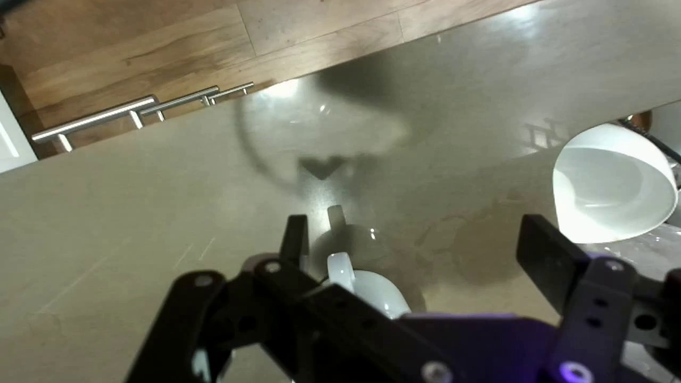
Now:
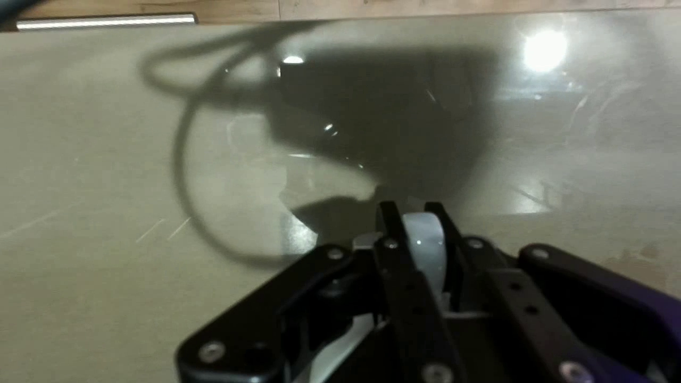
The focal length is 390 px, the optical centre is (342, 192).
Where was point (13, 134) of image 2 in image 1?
[52, 225]
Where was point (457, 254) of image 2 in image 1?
on the gripper
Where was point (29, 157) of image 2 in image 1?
[66, 237]
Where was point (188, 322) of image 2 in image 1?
hidden
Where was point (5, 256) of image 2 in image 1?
[69, 304]
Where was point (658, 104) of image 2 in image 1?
[482, 90]
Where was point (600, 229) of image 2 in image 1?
[470, 188]
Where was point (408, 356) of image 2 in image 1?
on the gripper
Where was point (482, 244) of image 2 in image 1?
on the gripper
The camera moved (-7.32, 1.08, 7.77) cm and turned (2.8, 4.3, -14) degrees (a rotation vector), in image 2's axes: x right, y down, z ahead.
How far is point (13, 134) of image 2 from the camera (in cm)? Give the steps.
Same point in image 1: (52, 225)
Lens distortion: small
Without the rotation = (52, 225) rotated by (-2.8, -4.3, 14) degrees = (2, 167)
Disparity in y = 167 - 134 = 33 px
Pixels from centre = 167 - 192 = -25 px
Depth = (focal length * move down - pixels from centre * move ahead) / disparity = (390 * 1.08 - (-25) * 7.77) / 33 = (421.2 - (-194.25)) / 33 = 615.45 / 33 = 18.7 cm
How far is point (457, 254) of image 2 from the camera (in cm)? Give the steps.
Same point in image 1: it moves with the camera, so can't triangulate
Estimated depth ≈ 12.8 cm
